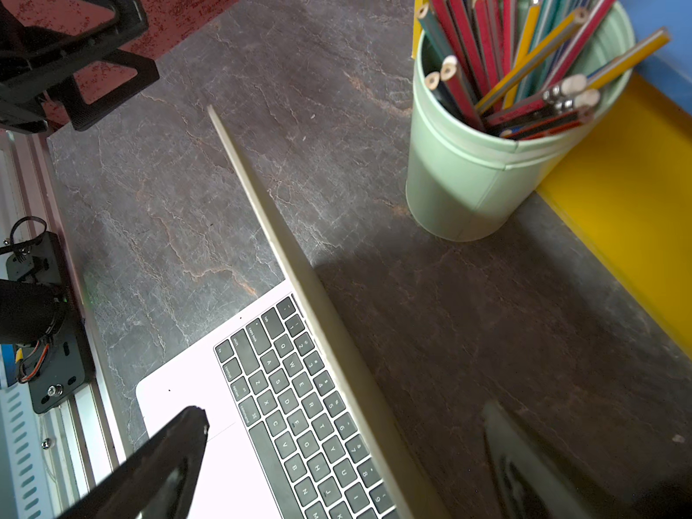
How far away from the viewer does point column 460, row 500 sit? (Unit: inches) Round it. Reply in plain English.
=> Its depth is about 10 inches.
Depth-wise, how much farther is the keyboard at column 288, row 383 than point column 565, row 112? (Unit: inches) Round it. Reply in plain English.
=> Around 6 inches deeper.
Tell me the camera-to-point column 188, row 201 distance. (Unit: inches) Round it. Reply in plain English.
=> It's 14 inches away.
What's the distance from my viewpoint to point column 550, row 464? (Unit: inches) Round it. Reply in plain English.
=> Looks like 3 inches.
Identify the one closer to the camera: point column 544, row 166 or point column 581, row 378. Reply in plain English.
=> It's point column 544, row 166.
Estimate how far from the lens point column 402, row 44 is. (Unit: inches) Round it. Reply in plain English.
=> Looks like 14 inches.
